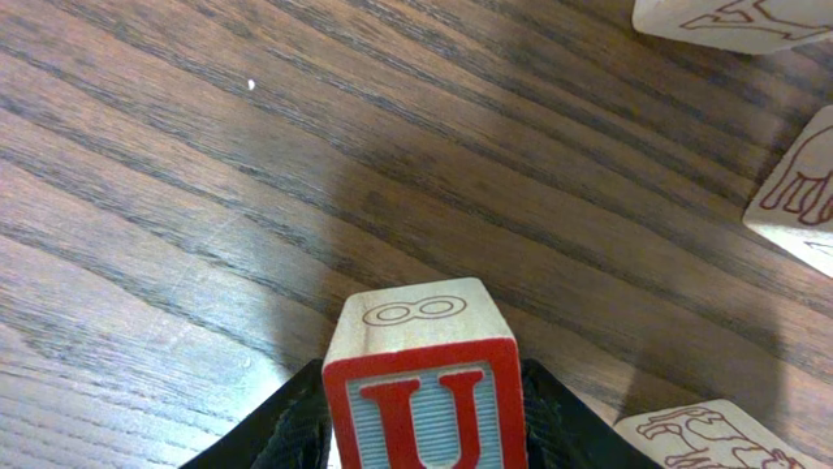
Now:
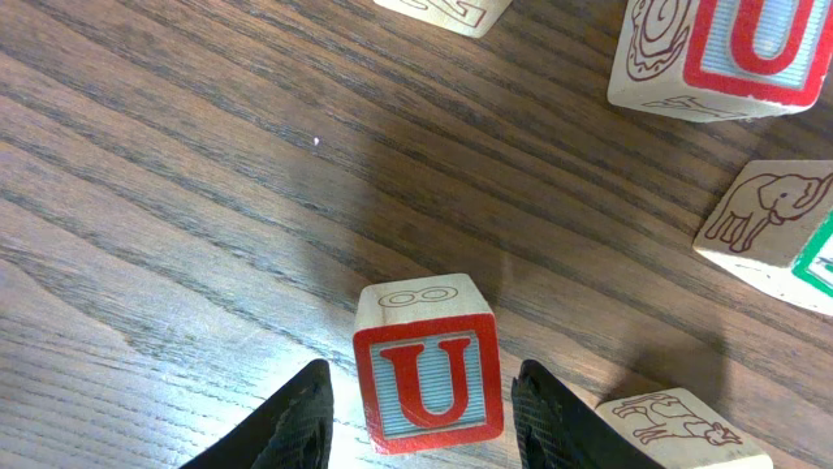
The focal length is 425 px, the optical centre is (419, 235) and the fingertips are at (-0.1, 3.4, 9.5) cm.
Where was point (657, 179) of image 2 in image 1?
[698, 132]
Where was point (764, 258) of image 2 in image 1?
out of view
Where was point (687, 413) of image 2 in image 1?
[736, 435]
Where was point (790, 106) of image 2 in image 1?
out of view
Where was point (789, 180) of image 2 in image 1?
out of view
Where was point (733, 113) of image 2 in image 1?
[813, 28]
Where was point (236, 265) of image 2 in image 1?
[157, 246]
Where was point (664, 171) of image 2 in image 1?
[706, 121]
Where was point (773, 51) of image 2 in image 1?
out of view
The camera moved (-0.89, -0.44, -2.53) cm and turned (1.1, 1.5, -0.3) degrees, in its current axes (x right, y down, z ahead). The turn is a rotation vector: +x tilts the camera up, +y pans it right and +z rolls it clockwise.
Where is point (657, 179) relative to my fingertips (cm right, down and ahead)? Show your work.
In image 1: (698, 132)
Lens distortion: small
With the camera's turn undone = (698, 132) rotated by (-1.1, -1.5, 0.3) degrees = (682, 144)
Disparity in y = 144 − 179 = -35 px
Pixels from centre = 144 − 235 = -91 px
Depth = (focal length × move down − pixels from centre × move ahead) ÷ disparity = (425 × (-0.44) − (-91) × (-2.53)) ÷ (-35) = (-187 − 230.23) ÷ (-35) = -417.23 ÷ (-35) = 11.9 cm
Right of the camera = (x − centre x) × depth ÷ focal length = (657 − 419) × 11.9 ÷ 425 = 6.7 cm
Down from the camera = (y − centre y) × depth ÷ focal length = (179 − 235) × 11.9 ÷ 425 = -1.6 cm
From the fingertips = (right, down, depth) − fingertips = (6.7, -1.6, 11.9) − (-0.1, 3.4, 9.5) = (6.8, -5.0, 2.4) cm
Between the fingers? no
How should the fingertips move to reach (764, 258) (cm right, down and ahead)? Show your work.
In image 1: out of view, so can't triangulate
Estimated depth ≈ 9.7 cm
Right of the camera = (x − centre x) × depth ÷ focal length = (764 − 419) × 9.7 ÷ 425 = 7.9 cm
Down from the camera = (y − centre y) × depth ÷ focal length = (258 − 235) × 9.7 ÷ 425 = 0.5 cm
From the fingertips = (right, down, depth) − fingertips = (7.9, 0.5, 9.7) − (-0.1, 3.4, 9.5) = (8.0, -2.9, 0.2) cm
Between the fingers? no
